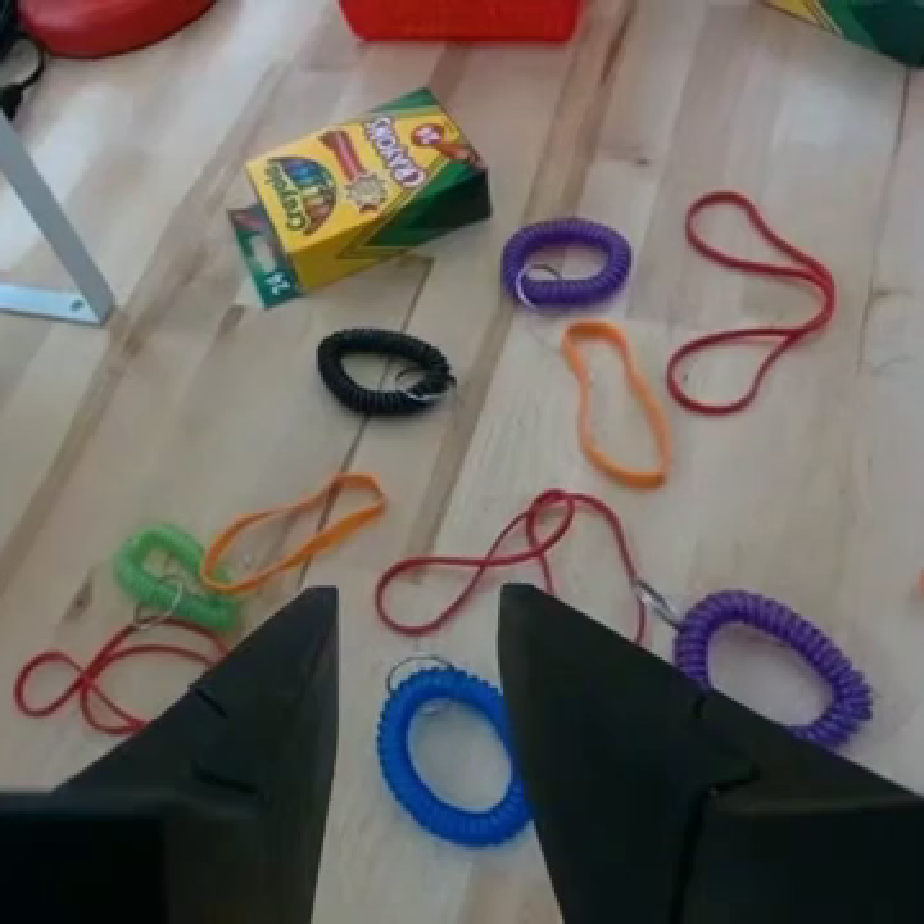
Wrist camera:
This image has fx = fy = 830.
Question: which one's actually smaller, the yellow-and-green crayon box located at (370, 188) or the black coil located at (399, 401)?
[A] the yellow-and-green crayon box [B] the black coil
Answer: B

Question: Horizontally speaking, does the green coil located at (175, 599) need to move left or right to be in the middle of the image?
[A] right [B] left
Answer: A

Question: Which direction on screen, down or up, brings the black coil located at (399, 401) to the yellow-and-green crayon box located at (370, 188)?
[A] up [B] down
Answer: A

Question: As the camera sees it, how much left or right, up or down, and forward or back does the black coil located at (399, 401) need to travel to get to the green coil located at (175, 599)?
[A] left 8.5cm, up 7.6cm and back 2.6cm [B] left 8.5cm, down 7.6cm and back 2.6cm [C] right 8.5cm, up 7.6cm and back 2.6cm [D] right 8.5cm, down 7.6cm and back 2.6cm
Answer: B

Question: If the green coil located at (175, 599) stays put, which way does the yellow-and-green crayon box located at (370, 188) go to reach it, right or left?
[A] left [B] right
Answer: A

